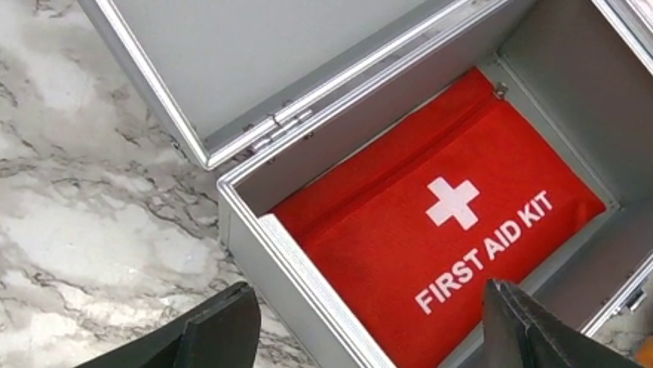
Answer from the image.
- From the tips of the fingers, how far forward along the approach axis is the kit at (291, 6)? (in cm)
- around 17.9 cm
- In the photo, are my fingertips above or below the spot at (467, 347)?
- above
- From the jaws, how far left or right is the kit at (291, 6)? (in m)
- 0.042 m to the left
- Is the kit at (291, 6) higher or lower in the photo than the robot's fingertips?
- higher
